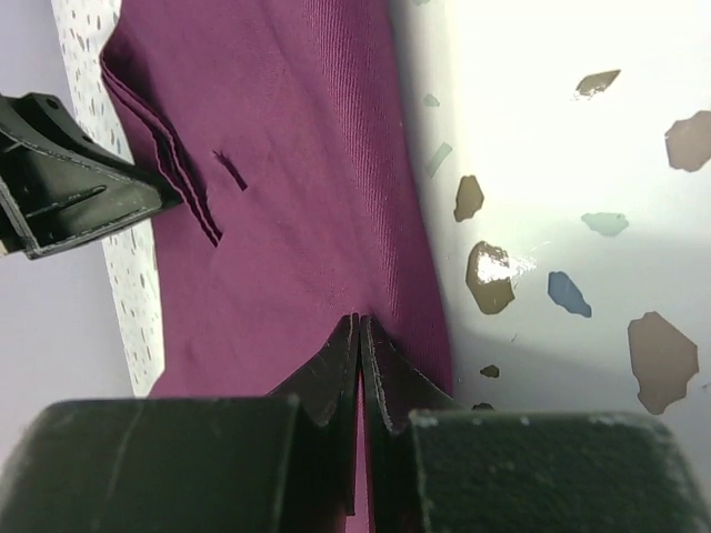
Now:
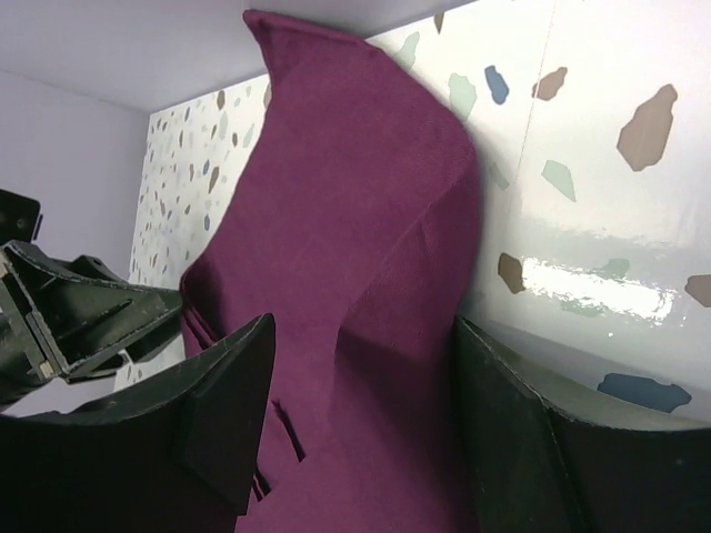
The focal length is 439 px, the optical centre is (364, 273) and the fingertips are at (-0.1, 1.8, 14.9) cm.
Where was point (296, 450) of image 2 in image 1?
[239, 184]
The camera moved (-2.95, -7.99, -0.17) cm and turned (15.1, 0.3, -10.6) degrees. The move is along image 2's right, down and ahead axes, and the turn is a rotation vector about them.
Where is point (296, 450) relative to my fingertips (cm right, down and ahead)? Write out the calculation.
Same point in image 1: (239, 184)
Lens distortion: small
With the camera's turn undone = (239, 184) rotated by (-15.1, -0.3, 10.6) degrees = (247, 279)
Shift in y = 279 - 450 = -171 px
Pixels from centre = 279 - 273 = 6 px
Depth = (focal length · move down - pixels from centre · move ahead) / shift = (439 · (-7.99) - 6 · (-0.17)) / (-171) = (-3507.61 - (-1.02)) / (-171) = -3506.59 / (-171) = 20.5 cm
Right of the camera = (x - centre x) · depth / focal length = (296 - 364) · 20.5 / 439 = -3.2 cm
Down from the camera = (y - centre y) · depth / focal length = (450 - 273) · 20.5 / 439 = 8.3 cm
From the fingertips = (right, down, depth) - fingertips = (-3.2, 8.3, 20.5) - (-0.1, 1.8, 14.9) = (-3.1, 6.5, 5.6) cm
Would the fingertips close on that exact spot? no
